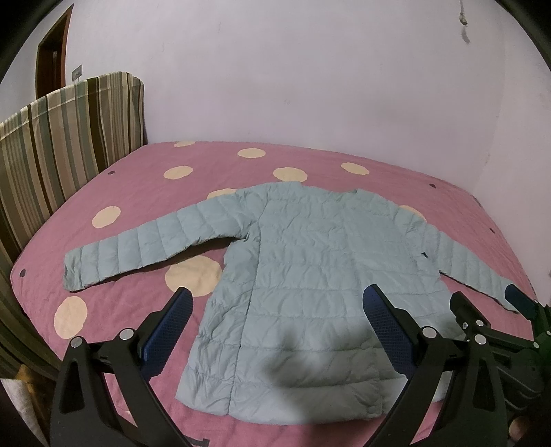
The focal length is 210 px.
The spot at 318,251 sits 41.1 centimeters from the camera.
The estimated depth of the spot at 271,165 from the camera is 73.6 centimeters.
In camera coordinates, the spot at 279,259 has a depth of 38.8 centimeters.
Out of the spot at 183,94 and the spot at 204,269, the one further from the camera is the spot at 183,94.
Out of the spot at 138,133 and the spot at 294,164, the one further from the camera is the spot at 138,133.
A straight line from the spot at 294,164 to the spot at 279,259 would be 47.0 centimeters long.
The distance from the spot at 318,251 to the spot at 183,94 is 97.2 centimeters.
